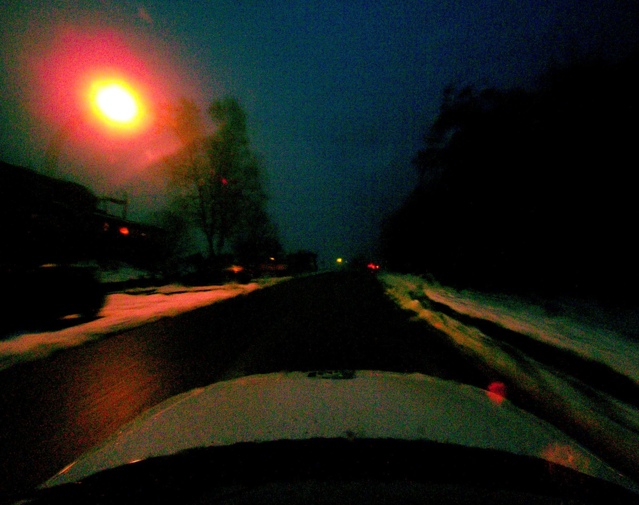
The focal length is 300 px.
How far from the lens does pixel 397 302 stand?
33.5ft

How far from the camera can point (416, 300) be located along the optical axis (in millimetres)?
9191

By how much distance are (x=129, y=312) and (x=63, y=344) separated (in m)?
3.34

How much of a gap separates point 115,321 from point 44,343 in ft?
6.27

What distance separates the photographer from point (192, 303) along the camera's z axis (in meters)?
10.2

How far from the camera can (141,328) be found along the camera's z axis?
23.2 ft

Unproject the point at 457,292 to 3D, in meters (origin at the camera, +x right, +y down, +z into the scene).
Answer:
(5.57, 1.60, 11.84)

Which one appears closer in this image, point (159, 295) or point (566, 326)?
point (566, 326)

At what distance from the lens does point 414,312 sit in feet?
26.6

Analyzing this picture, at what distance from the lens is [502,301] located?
396 inches

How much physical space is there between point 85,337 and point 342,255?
58.3 meters

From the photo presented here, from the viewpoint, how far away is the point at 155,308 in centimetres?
929

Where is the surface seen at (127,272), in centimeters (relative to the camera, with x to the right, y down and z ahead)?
(-1201, 127, 1917)

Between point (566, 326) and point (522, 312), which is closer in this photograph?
point (566, 326)

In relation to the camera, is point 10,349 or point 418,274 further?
point 418,274

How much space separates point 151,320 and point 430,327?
22.2 feet

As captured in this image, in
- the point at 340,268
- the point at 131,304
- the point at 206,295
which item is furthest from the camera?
the point at 340,268

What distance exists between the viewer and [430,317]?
6.90 m

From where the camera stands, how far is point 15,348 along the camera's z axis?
514 cm

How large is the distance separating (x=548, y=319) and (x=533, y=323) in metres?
0.75

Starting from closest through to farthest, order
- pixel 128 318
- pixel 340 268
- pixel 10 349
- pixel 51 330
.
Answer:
1. pixel 10 349
2. pixel 51 330
3. pixel 128 318
4. pixel 340 268

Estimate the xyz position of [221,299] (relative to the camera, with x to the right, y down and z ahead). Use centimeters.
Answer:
(-374, 180, 1172)

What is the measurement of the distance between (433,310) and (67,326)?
27.8 feet
